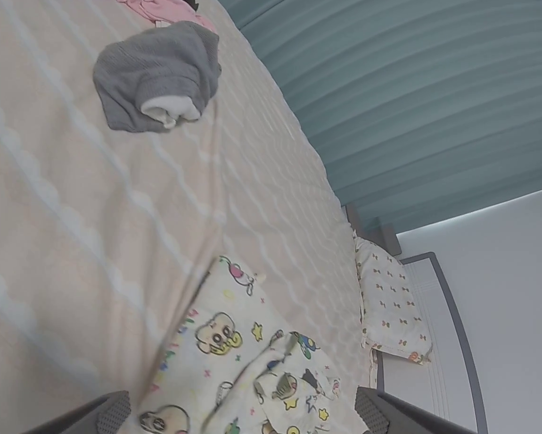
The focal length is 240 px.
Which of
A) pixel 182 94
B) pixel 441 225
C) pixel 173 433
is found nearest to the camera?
pixel 173 433

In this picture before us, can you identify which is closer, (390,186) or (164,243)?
(164,243)

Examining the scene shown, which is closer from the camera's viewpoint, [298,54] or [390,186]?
[298,54]

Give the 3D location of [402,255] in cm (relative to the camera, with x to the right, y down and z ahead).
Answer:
(91.5, 23.1, 159.3)

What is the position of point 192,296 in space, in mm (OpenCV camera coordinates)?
(-80, 79, 229)

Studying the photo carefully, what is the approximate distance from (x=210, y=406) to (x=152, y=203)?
20.1 cm

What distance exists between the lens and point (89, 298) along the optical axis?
0.14m

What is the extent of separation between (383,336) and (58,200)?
1098 millimetres

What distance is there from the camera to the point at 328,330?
53.9cm

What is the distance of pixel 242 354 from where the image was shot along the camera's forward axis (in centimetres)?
19.9

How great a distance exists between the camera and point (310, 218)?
0.72 meters

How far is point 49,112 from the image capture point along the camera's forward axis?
167mm

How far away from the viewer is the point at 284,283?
16.69 inches

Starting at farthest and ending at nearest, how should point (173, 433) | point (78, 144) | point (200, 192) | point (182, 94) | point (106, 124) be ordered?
point (200, 192) > point (182, 94) > point (106, 124) > point (78, 144) > point (173, 433)

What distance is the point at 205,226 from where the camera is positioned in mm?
292

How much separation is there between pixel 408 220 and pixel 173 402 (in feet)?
6.39

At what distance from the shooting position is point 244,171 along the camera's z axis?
45.7 centimetres

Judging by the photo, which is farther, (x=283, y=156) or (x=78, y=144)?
(x=283, y=156)

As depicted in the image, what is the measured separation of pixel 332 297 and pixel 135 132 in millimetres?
600

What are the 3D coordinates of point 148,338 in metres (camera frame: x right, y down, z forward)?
(-0.102, 0.099, 0.170)

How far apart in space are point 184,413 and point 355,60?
1605 millimetres

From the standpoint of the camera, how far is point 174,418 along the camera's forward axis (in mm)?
130

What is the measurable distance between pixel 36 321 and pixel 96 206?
106mm
